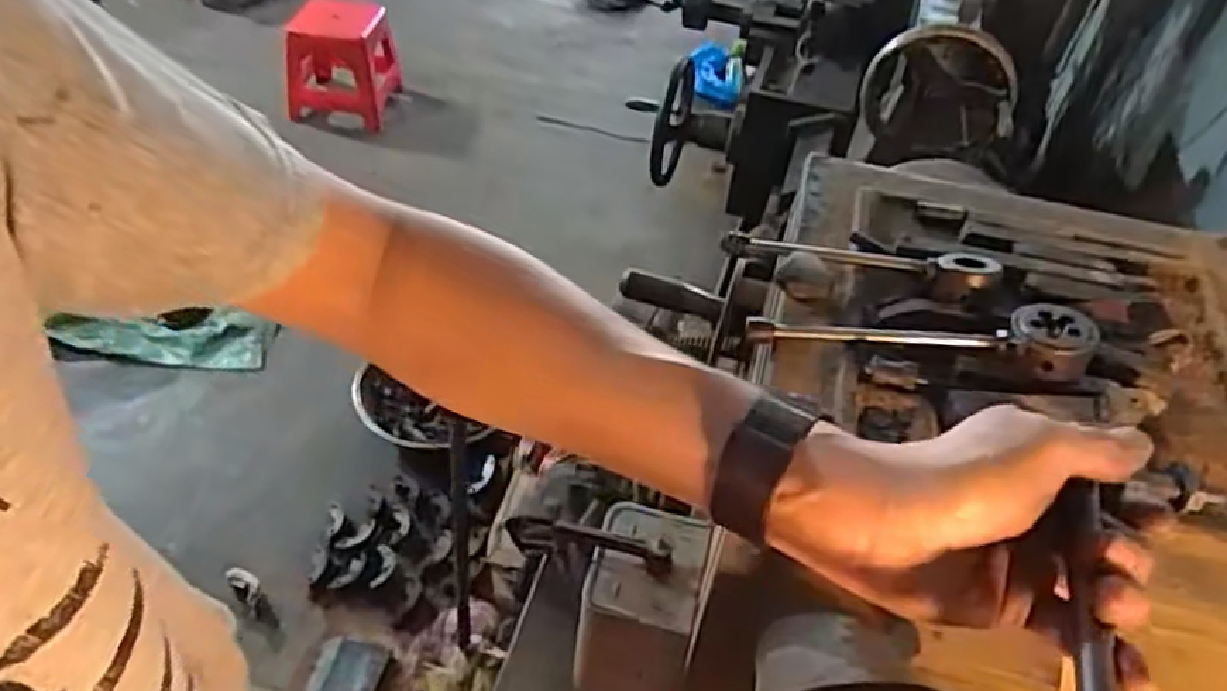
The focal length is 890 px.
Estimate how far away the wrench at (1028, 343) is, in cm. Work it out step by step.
Opposite edges: (751, 318), (1089, 363)
Real size across the view ≈ 19.9 cm
Size in the image = sqrt((1089 - 751)^2 + (363 - 318)^2) = 341 px
Distance from the camera = focal length * real size / size in the image = 890 * 19.9 / 341 = 51.9 cm
